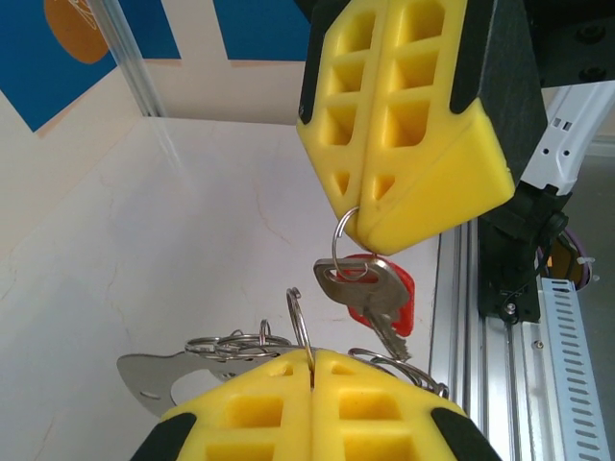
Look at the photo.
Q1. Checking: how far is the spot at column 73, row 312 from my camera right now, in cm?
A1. Approx. 55.0 cm.

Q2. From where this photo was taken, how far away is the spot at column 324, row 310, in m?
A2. Approx. 0.509 m.

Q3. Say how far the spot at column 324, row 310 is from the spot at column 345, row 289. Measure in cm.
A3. Approx. 42.2 cm.

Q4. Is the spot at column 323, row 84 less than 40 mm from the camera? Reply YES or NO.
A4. NO.

